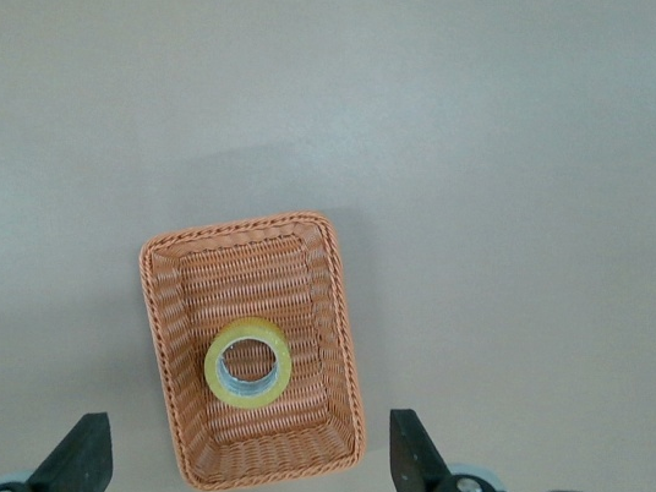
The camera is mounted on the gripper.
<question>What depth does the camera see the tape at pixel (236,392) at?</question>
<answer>~61.6 centimeters.</answer>
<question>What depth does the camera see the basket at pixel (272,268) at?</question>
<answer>~63.2 centimeters.</answer>
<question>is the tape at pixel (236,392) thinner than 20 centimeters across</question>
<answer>Yes.</answer>
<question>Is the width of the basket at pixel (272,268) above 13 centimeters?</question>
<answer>Yes.</answer>
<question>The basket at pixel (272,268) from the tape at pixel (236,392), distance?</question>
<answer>~16.7 centimeters.</answer>
